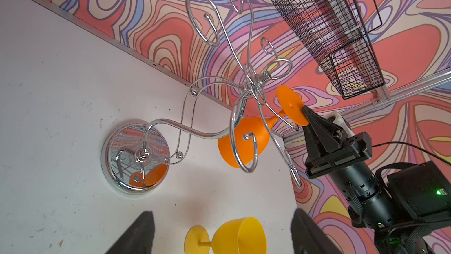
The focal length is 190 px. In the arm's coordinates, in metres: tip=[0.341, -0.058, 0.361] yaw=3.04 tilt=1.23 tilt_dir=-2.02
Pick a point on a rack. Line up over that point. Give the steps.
Rack: pixel (126, 140)
Spot straight below the gripper: (58, 252)
Error right in the image ~ 0.045 m
Error up in the image ~ 0.191 m
Image right, in the arm's axes = (cos(yaw), sin(yaw)) = (cos(3.04), sin(3.04)) = (-0.995, 0.101)
Image up, in the arm's axes = (-sin(yaw), cos(yaw)) = (-0.101, -0.995)
Move = error right * image right + error up * image up = 0.045 * (-0.995, 0.101) + 0.191 * (-0.101, -0.995) = (-0.064, -0.185) m
Goal = tip + move = (0.341, -0.058) + (-0.064, -0.185) = (0.277, -0.243) m
Length of the move = sqrt((-0.064)**2 + (-0.185)**2) = 0.196 m
Lined up before moving (within 0.02 m)? 0.196 >= 0.02, so no
